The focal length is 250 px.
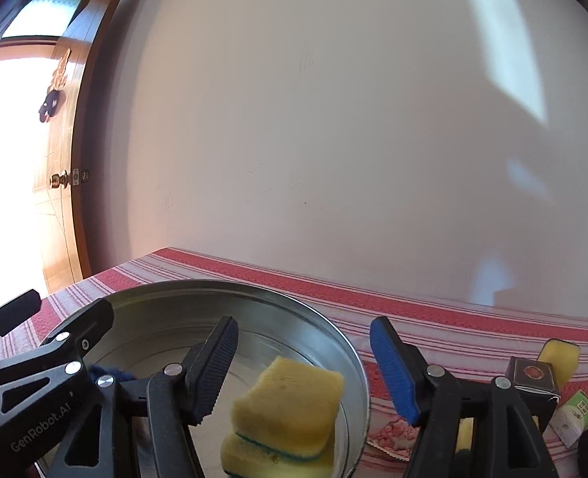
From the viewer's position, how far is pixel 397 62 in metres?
0.32

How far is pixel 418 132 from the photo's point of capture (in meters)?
0.34

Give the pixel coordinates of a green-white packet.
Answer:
[578, 416]

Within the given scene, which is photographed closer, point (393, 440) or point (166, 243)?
point (393, 440)

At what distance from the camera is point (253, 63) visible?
0.41 meters

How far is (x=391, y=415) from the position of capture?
6.19 inches

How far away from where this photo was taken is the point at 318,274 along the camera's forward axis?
1.530ft

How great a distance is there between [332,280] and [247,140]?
31.3cm

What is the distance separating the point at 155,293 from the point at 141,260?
415 millimetres

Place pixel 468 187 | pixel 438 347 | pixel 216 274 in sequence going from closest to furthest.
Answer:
pixel 438 347
pixel 468 187
pixel 216 274

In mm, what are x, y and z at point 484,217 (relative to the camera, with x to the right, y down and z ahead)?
(322, -42, 333)

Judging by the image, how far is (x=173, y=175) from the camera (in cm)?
53.7

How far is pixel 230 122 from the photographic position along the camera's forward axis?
18.04 inches

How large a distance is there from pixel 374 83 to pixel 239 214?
1.167 feet

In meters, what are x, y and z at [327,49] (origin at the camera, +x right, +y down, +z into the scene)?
(0.057, -0.342, 0.352)

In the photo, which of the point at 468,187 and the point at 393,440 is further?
the point at 468,187

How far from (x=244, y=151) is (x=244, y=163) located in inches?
0.93

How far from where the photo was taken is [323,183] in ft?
1.38

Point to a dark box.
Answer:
(533,375)
